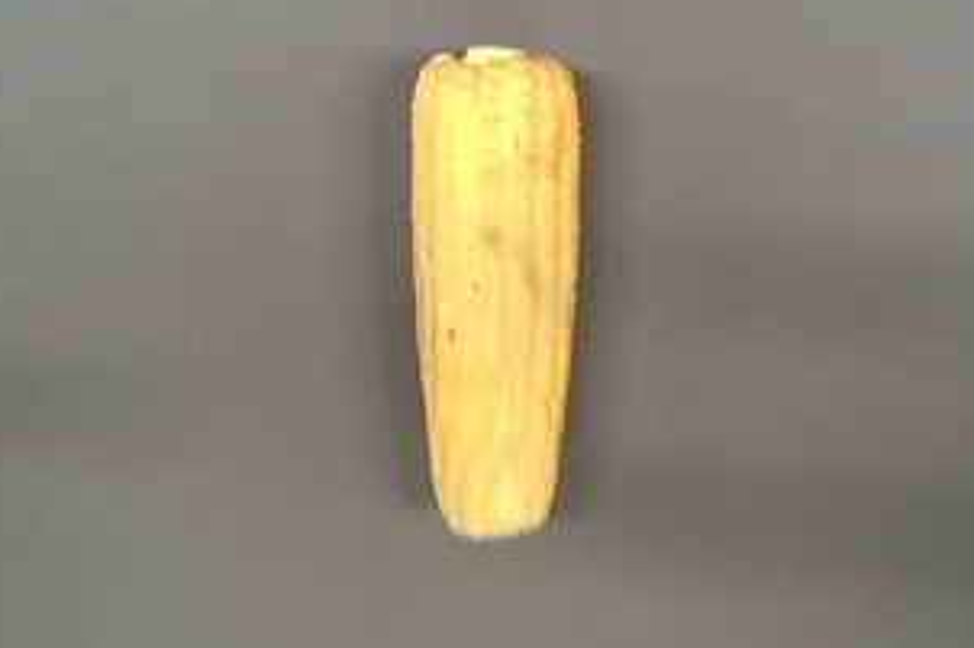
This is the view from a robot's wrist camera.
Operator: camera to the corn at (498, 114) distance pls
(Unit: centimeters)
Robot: Maybe 35.9cm.
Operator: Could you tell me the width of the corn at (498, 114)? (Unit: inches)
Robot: It measures about 1.8in.
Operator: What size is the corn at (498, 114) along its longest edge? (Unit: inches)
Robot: Roughly 6.0in at its longest.
